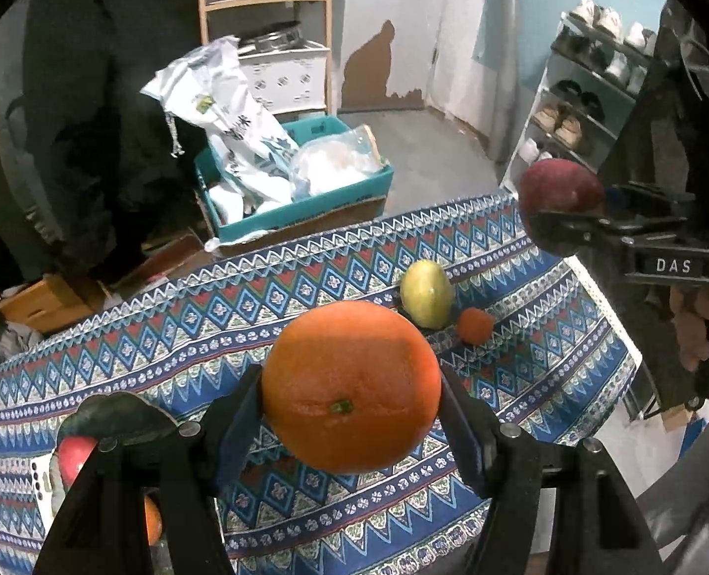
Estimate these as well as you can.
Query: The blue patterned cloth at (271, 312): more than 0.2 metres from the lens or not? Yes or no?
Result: Yes
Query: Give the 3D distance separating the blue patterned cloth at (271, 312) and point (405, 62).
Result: 1.723 metres
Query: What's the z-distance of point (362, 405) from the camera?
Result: 0.085 metres
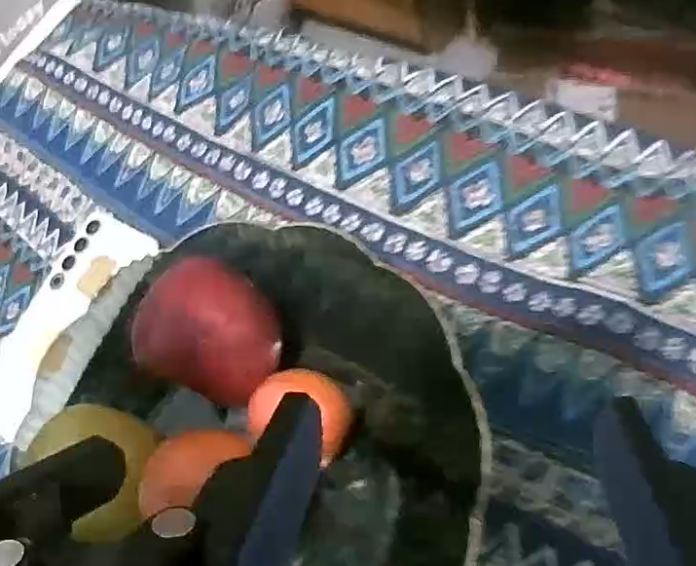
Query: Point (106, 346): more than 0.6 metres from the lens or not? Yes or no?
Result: No
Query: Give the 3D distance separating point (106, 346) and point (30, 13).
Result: 0.381 metres
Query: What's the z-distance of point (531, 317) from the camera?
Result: 0.275 metres
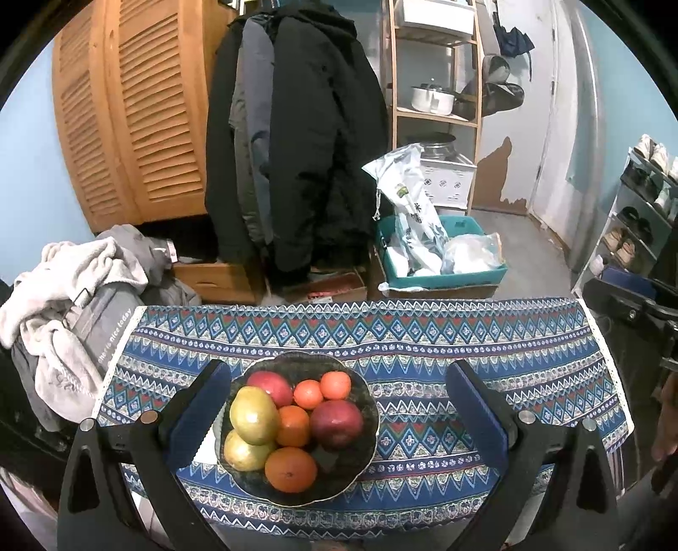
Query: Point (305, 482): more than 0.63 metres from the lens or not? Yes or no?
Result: No
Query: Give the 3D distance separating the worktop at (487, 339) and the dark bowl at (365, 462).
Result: 0.343 metres
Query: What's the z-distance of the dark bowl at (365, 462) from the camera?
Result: 0.274 metres
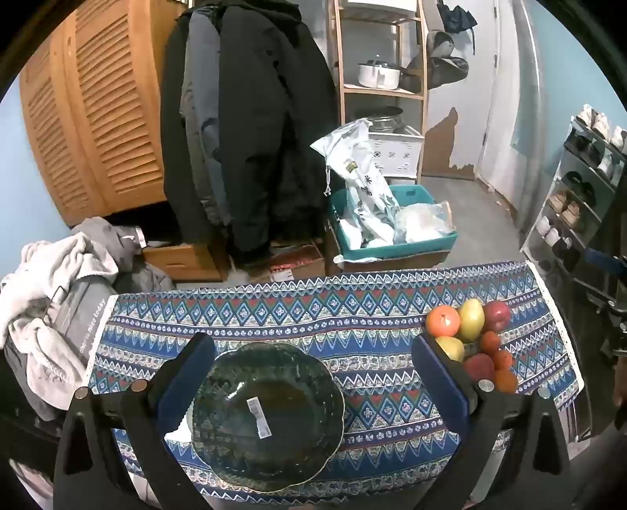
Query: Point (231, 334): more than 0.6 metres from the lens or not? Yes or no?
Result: No
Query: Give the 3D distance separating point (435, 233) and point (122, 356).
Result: 0.872 metres
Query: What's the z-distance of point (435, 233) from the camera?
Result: 0.635 metres
